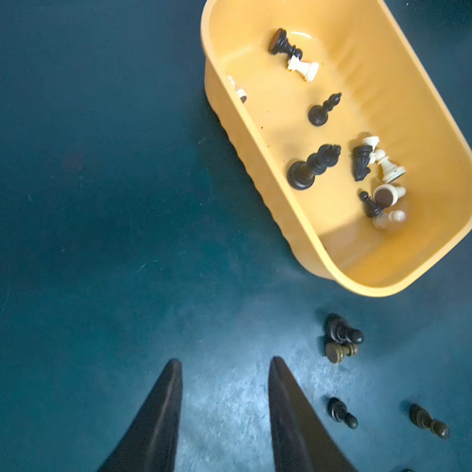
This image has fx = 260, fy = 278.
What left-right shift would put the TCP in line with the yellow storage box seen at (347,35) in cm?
11.5 cm right.
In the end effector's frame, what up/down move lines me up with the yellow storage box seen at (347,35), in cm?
12.9 cm up.
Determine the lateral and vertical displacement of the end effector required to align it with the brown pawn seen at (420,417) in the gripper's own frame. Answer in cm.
17.4 cm right and 15.6 cm down.
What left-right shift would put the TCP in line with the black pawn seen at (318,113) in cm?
8.9 cm right.
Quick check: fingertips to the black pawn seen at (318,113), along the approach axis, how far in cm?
20.9 cm.
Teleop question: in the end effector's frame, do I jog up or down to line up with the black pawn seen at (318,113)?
Up.
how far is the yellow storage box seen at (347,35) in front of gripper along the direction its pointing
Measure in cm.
23.7 cm.
